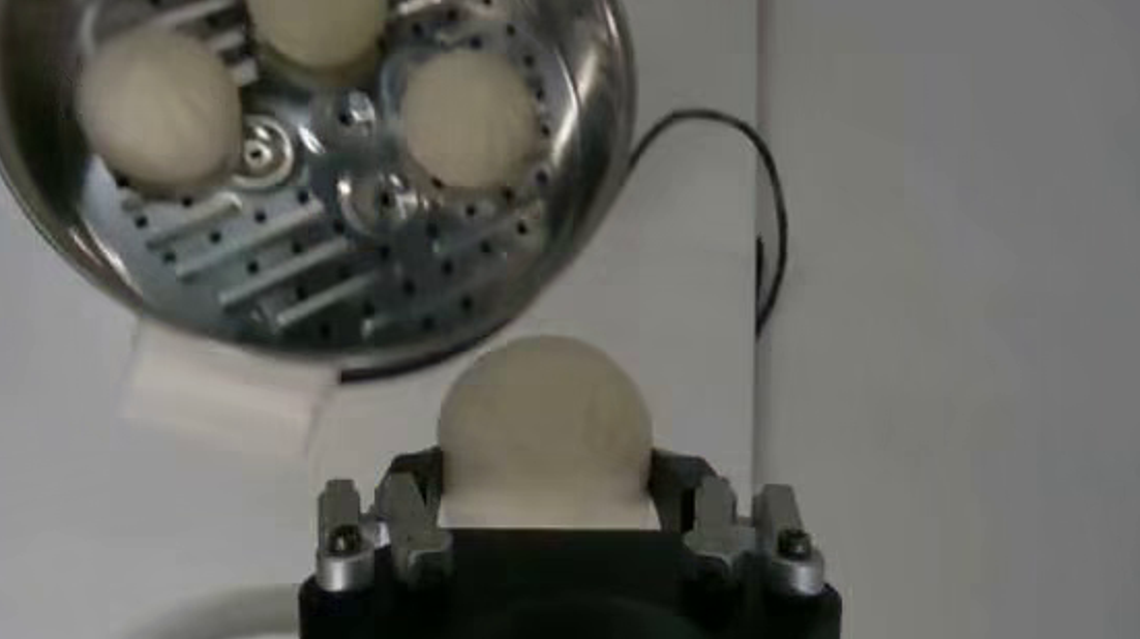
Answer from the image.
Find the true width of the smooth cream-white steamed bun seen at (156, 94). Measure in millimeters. roughly 72 mm
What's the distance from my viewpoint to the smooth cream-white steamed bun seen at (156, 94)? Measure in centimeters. roughly 32.0 cm
